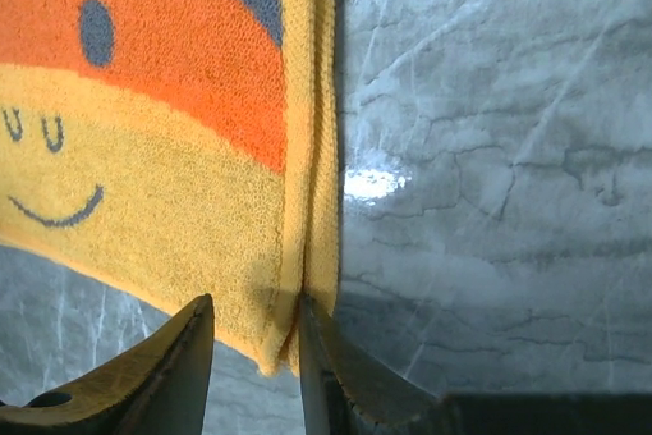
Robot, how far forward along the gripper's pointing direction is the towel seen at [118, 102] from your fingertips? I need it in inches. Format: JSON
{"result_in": 2.3}
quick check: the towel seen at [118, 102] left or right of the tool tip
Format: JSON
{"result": "left"}
